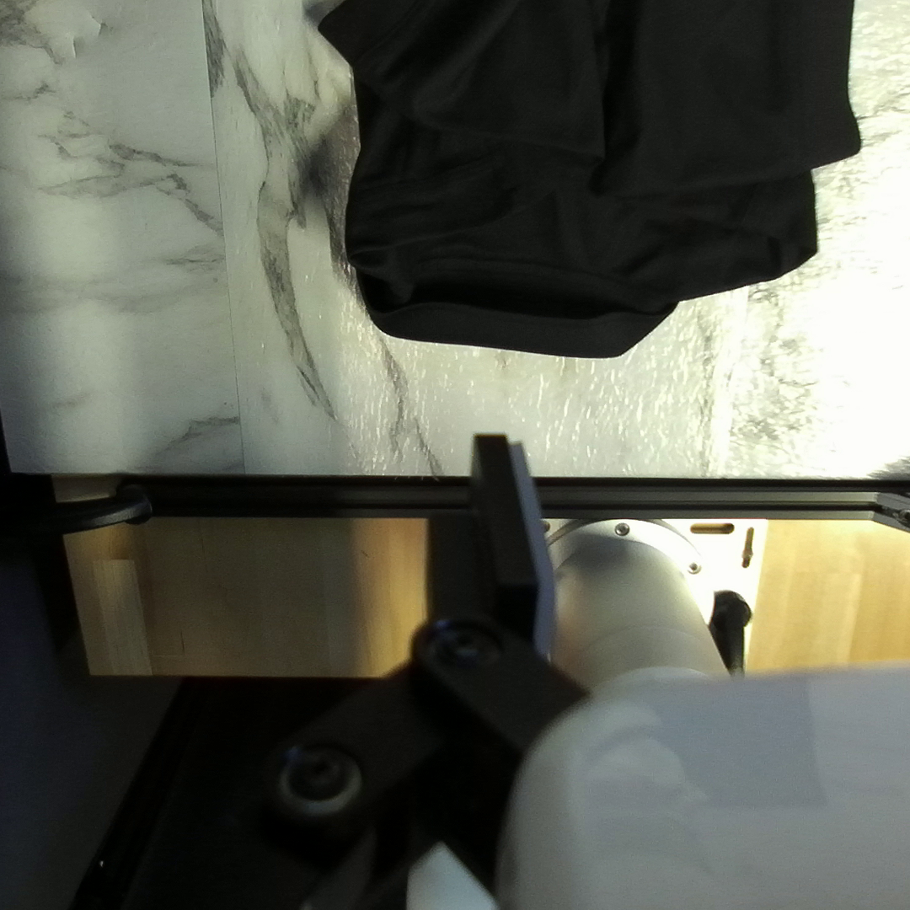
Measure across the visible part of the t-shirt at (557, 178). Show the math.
Physical span ~ 24.8 cm
Edge pixels: (352, 178), (810, 178)
Span in pixels = 810 - 352 = 458 px
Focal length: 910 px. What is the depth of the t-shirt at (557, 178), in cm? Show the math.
Distance = focal length * physical span / span in pixels = 910 * 24.8 / 458 = 49.3 cm
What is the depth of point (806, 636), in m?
0.626
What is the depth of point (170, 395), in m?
0.582
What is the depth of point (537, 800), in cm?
7.2
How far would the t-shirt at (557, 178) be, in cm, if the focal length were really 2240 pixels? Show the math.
Distance = focal length * physical span / span in pixels = 2240 * 24.8 / 458 = 121.3 cm
